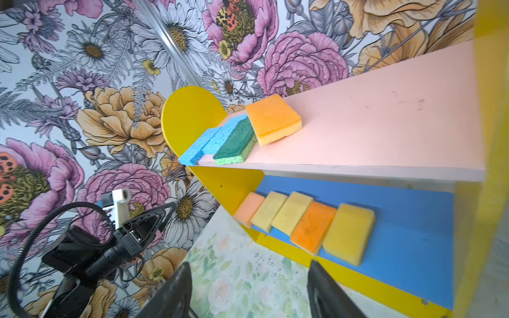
how much to move the arm left or right and up or down so it lines up with the pink board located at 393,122
Reply in plain English.

The move is 15.6 cm right and 4.4 cm up.

Measured only along the gripper's pointing direction, how far away from the fingertips is the pink board? Reply in plain English.

Approximately 12.7 cm.

In the approach direction, what's the distance between the fingertips and the green sponge located at 234,151? Reply in plain English.

Looks like 21.9 cm.

Tool tip moves 50 cm along its heading. Still short of the orange sponge located at 308,234 afterwards? (Y/N)

N

